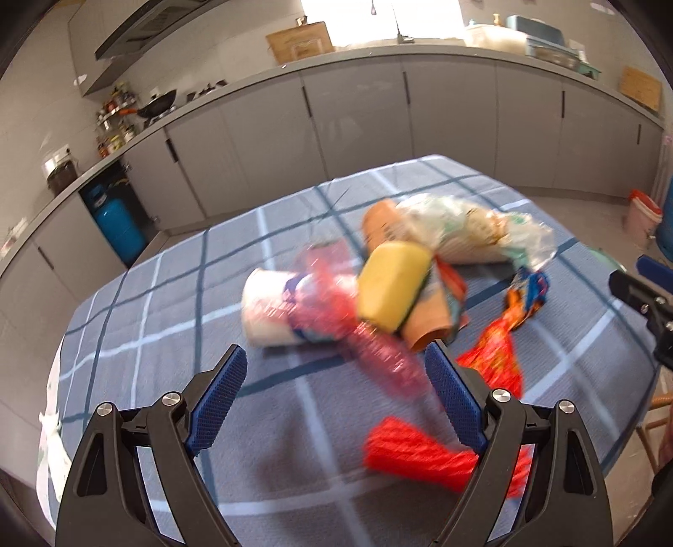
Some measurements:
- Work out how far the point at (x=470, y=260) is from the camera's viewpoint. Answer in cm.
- The point at (x=470, y=260) is at a depth of 24.0 cm.
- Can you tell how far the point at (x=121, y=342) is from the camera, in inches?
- The point at (x=121, y=342) is at a depth of 10.7 in.
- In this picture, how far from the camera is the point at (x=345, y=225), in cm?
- The distance from the camera to the point at (x=345, y=225) is 33.5 cm.
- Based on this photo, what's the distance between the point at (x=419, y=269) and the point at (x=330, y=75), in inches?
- The direct distance between the point at (x=419, y=269) and the point at (x=330, y=75) works out to 41.5 in.
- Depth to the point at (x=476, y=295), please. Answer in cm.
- The z-distance from the camera to the point at (x=476, y=295) is 22.1 cm.
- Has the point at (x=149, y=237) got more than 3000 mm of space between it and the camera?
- no
